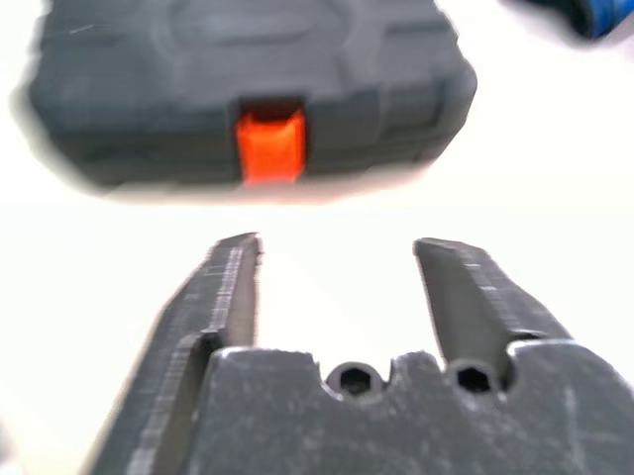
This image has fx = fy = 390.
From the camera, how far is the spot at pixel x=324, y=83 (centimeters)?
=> Roughly 18.6cm.
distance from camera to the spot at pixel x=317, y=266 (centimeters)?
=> Approximately 21.0cm.
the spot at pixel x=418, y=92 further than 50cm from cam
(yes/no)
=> no
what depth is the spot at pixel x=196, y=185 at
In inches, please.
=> Around 8.8in.
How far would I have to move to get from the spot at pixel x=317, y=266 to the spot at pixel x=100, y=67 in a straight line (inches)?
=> I'd say 5.7in.
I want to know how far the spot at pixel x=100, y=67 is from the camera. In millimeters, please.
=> About 190mm from the camera.
